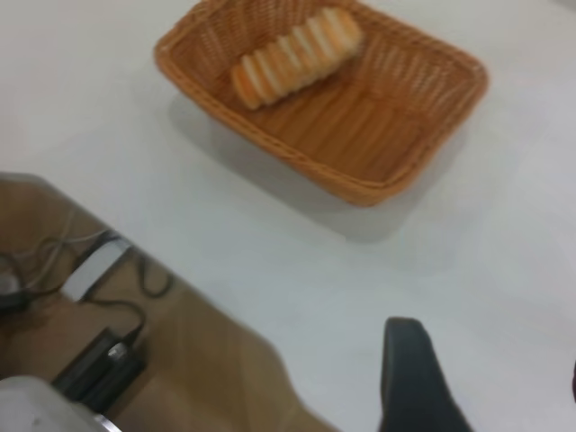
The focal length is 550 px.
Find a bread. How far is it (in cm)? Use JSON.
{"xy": [304, 56], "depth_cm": 56.9}
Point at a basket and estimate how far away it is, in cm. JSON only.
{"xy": [361, 130], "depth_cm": 59.4}
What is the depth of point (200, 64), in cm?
59.7
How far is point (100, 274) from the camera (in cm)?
141.7
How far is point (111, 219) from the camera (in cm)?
56.2
